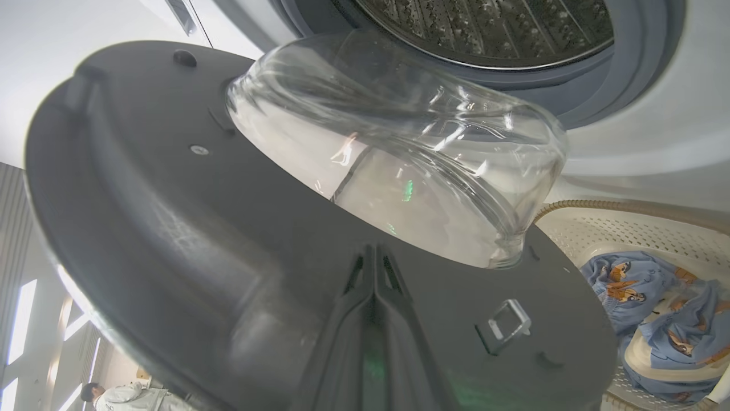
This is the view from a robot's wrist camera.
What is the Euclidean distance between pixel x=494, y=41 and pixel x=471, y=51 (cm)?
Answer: about 3.0 centimeters
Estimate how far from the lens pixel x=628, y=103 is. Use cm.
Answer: about 20.2 centimeters
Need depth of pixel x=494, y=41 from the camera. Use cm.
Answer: about 36.8 centimeters
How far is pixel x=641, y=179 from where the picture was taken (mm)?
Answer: about 299 millimeters
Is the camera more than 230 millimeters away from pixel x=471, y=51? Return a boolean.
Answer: true
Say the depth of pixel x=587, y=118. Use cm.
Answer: about 24.4 centimeters
